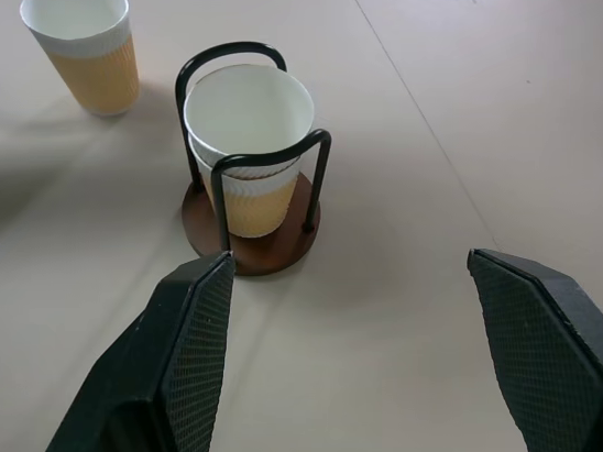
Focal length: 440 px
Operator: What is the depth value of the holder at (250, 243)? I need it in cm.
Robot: Approximately 31.7 centimeters.
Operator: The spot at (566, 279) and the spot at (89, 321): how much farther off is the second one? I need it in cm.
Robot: Approximately 21.4 centimeters.
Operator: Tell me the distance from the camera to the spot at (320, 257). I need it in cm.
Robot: Approximately 32.8 centimeters.
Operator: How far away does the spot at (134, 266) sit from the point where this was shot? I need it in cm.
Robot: Approximately 31.2 centimeters.
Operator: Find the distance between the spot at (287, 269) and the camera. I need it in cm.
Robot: Approximately 32.1 centimeters.
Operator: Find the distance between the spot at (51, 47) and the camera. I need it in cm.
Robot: Approximately 30.5 centimeters.
